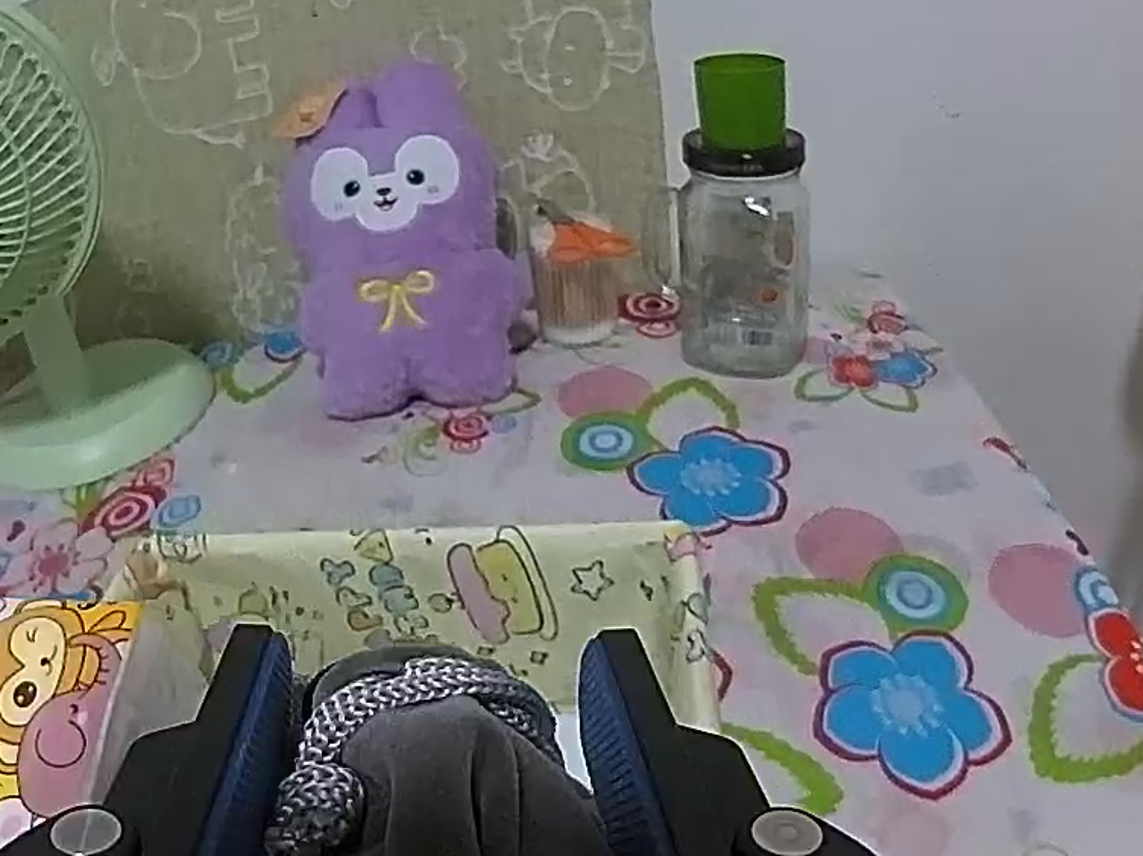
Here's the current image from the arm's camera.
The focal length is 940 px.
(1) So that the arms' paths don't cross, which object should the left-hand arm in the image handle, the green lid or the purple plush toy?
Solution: the purple plush toy
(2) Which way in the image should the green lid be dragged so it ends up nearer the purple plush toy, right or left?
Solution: left
